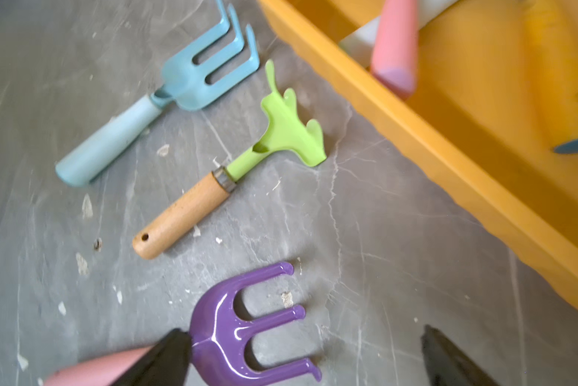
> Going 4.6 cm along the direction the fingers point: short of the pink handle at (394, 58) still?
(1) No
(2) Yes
(2) Yes
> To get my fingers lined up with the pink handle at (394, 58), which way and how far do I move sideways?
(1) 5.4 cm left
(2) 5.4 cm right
(2) 5.4 cm right
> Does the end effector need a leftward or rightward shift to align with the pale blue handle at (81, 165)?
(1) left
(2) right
(1) left
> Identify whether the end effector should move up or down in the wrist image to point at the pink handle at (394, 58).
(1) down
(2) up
(2) up
